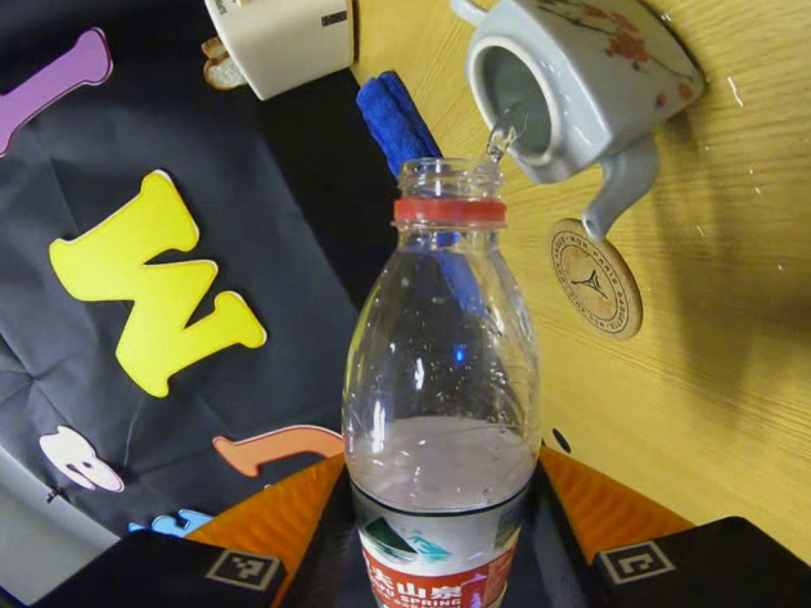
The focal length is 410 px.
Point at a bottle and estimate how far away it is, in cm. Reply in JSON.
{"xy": [442, 348], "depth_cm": 9.8}
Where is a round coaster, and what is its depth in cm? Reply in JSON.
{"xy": [591, 271], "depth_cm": 26.5}
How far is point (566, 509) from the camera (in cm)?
9.3
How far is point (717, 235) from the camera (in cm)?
14.1
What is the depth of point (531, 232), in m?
0.33
